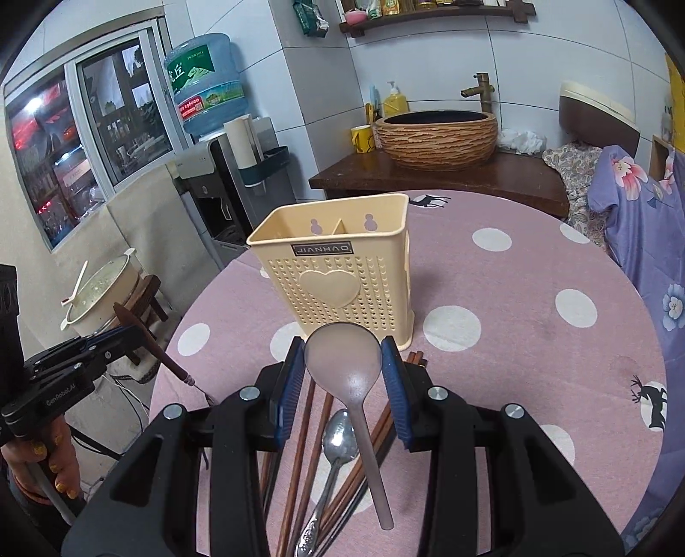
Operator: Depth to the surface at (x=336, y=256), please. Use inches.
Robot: 8.3
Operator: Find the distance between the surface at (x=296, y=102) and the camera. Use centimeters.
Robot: 72.2
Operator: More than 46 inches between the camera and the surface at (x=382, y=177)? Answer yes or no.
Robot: No
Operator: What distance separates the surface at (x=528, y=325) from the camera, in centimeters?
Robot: 25.2
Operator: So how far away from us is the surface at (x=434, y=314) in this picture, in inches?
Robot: 12.1
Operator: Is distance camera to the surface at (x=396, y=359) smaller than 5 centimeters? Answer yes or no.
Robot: No
